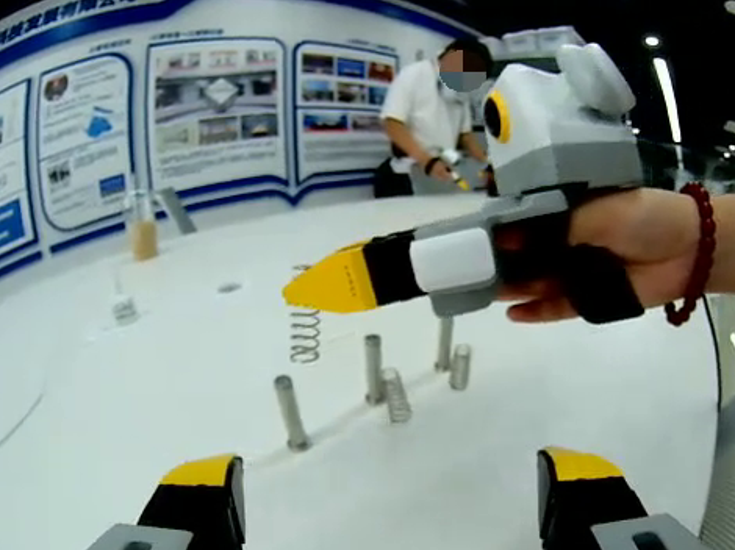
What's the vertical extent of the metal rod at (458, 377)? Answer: 0.9 in
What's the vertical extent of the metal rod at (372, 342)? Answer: 2.2 in
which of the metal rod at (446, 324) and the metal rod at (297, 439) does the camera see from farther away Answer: the metal rod at (446, 324)
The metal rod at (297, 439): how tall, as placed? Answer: 2.3 in
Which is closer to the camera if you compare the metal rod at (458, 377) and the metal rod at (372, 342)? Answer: the metal rod at (372, 342)
